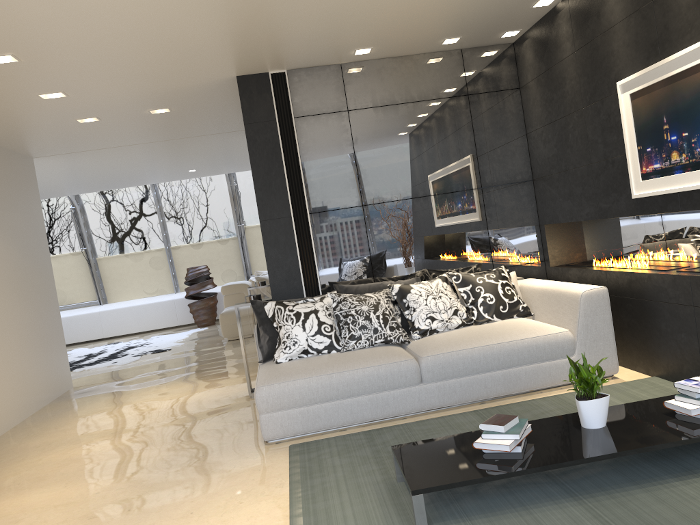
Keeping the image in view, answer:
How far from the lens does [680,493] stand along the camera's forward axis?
2598mm

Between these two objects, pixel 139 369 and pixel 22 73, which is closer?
pixel 22 73

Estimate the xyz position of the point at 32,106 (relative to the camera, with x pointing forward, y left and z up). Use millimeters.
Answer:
(5392, 2824, 1383)

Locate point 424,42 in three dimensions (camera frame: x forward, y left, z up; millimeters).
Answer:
(5276, -651, 1919)

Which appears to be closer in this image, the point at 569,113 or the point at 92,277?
the point at 569,113

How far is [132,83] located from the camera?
16.9 feet

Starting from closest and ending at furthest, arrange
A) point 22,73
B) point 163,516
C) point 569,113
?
point 163,516
point 22,73
point 569,113

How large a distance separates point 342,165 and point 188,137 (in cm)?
305

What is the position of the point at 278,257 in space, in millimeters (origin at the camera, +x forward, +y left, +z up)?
(5489, 647, 46)

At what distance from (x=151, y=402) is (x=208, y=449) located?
2030 millimetres

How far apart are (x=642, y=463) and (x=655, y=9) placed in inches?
105

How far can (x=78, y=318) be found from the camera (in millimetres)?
12560

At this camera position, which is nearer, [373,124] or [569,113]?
[569,113]

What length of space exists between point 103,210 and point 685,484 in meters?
12.1

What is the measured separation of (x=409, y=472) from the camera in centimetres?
282

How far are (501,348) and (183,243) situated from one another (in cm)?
996

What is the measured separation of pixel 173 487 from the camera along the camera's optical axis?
143 inches

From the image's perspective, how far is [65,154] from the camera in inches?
300

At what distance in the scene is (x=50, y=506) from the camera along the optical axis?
3.64 m

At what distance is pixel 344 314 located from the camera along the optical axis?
4.79 m

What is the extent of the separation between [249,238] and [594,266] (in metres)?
9.13

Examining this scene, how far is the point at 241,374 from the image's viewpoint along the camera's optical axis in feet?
22.2

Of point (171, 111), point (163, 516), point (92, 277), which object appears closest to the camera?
point (163, 516)
